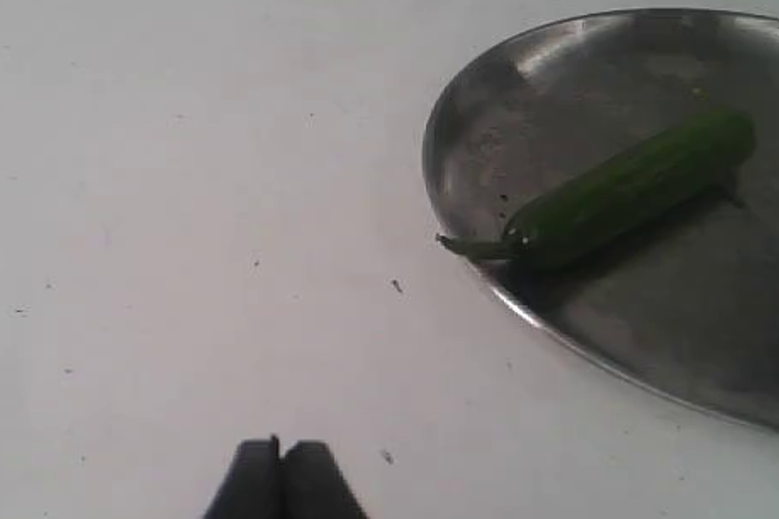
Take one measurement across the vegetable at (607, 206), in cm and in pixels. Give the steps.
True size ≈ 2.8 cm
Opposite edges: (590, 170), (622, 236)
Size in the image = √((622 − 590)² + (236 − 170)²) = 73 px
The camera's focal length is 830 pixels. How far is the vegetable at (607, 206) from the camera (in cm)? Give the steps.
Depth = focal length × true size ÷ size in the image = 830 × 2.8 ÷ 73 = 31.8 cm
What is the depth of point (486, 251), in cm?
30.1
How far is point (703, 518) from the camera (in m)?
0.232
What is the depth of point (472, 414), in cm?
26.0
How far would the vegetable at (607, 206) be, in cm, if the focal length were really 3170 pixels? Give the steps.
Depth = focal length × true size ÷ size in the image = 3170 × 2.8 ÷ 73 = 121.6 cm
